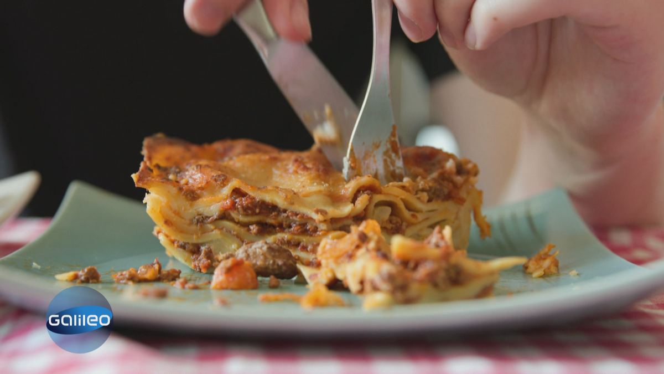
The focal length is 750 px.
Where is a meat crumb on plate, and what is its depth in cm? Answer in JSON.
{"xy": [81, 275], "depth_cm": 25.6}
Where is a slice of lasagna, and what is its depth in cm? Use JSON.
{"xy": [294, 198], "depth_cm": 28.1}
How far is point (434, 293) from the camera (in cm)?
21.5
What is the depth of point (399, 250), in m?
0.22
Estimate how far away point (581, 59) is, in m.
0.33
